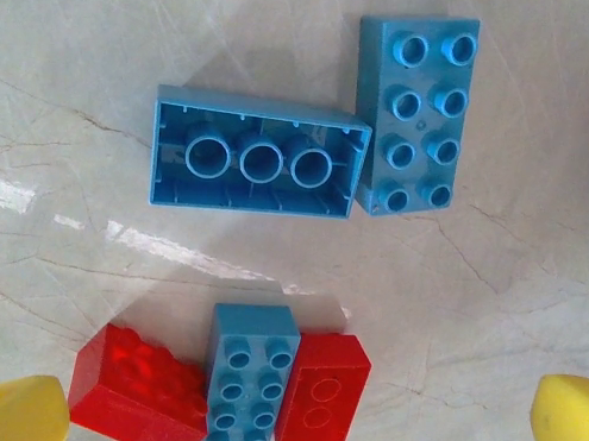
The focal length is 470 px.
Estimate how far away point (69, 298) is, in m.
0.17
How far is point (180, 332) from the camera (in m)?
0.19
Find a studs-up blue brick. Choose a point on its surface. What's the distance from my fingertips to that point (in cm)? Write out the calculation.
Where the fingertips would meet: at (299, 400), depth ≈ 9.3 cm
Studs-up blue brick: at (417, 61), depth ≈ 13.6 cm
Ahead = object depth − fingertip depth = 13.6 − 9.3 = 4.3 cm
Right of the fingertips ≈ 3.5 cm
Down from the fingertips ≈ -8.3 cm
Total distance = √(ahead² + right² + down²) = √(4.3² + 3.5² + (-8.3)²) = 10.0 cm
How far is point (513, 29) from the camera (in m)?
0.16
